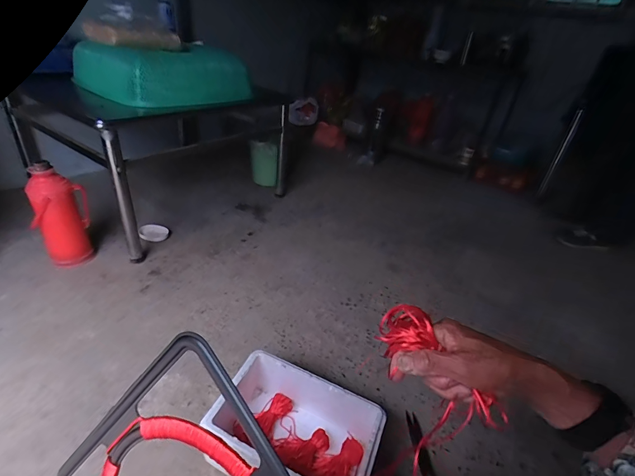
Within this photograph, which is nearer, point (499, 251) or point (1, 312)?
point (1, 312)

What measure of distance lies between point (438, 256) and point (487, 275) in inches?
9.22

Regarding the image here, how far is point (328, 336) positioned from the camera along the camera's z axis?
110.6 centimetres

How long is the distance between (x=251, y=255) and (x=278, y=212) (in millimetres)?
424

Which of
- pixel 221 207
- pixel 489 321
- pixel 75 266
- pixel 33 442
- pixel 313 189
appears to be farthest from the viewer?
pixel 313 189

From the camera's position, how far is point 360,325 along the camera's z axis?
3.794 ft

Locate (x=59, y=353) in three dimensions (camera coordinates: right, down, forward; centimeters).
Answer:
(-71.9, 32.3, 94.5)

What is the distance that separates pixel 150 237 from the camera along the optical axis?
142.9 cm

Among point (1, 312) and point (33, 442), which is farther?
point (1, 312)

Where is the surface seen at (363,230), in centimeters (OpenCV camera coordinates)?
(22.3, -3.7, 166.1)

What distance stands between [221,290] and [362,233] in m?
0.734

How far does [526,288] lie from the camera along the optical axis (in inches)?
58.03

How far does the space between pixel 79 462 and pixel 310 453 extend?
1.573 feet

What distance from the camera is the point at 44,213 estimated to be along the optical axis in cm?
112.1

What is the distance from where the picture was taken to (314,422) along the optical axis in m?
0.844

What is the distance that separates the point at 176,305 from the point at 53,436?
0.452 meters

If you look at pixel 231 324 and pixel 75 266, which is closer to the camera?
pixel 231 324

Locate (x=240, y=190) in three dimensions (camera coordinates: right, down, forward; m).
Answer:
(-0.436, -0.269, 1.912)

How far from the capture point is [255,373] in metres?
0.895

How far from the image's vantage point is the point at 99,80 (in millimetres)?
1298

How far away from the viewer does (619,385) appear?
1426mm

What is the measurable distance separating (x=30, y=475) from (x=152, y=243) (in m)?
0.860

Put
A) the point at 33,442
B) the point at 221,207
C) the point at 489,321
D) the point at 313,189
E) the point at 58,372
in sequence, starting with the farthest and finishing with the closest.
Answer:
the point at 313,189
the point at 221,207
the point at 489,321
the point at 58,372
the point at 33,442
